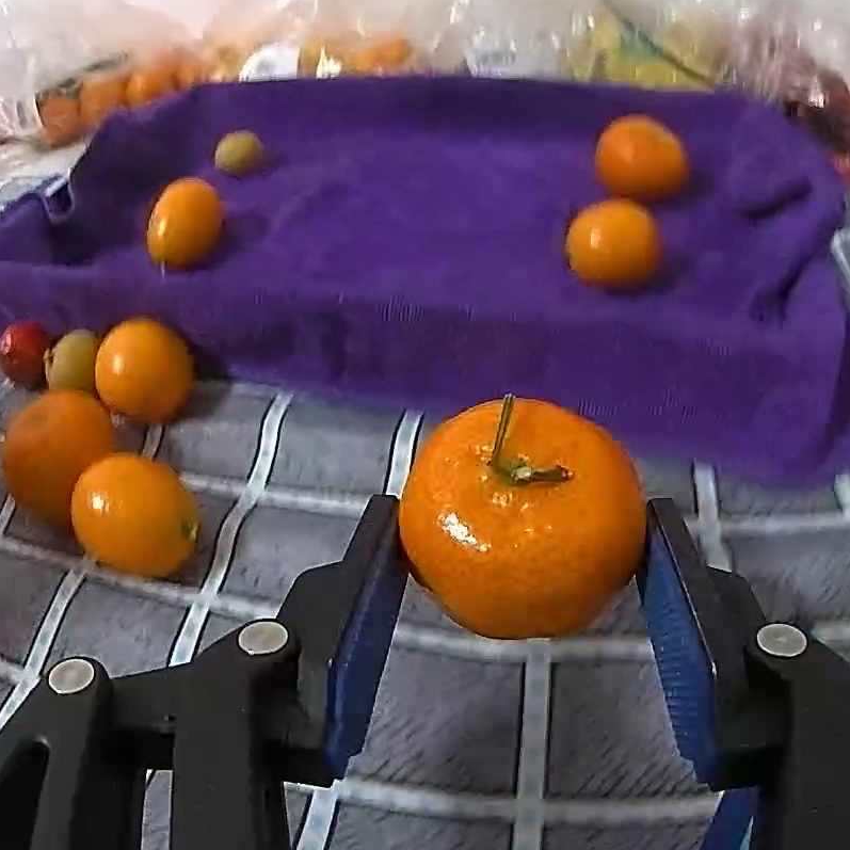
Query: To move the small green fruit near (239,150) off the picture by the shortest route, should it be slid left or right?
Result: Left
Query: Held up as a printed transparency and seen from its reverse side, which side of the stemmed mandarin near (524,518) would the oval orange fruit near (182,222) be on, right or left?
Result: Right
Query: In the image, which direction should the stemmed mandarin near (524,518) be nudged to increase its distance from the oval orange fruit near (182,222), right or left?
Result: Right
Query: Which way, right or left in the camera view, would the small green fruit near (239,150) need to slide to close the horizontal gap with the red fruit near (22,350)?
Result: Left
